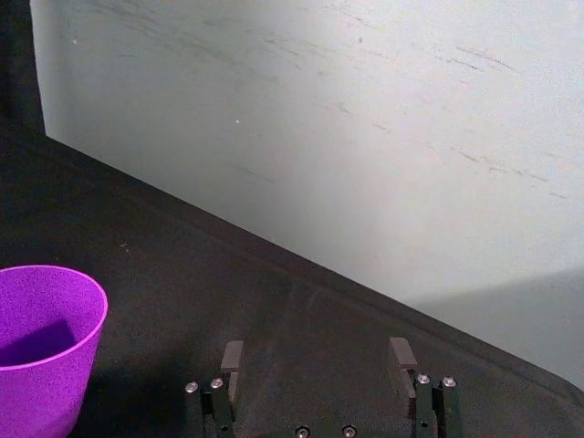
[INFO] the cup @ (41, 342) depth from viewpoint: 0.20 meters
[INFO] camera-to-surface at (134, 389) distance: 0.24 meters
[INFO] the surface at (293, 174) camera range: 0.71 meters
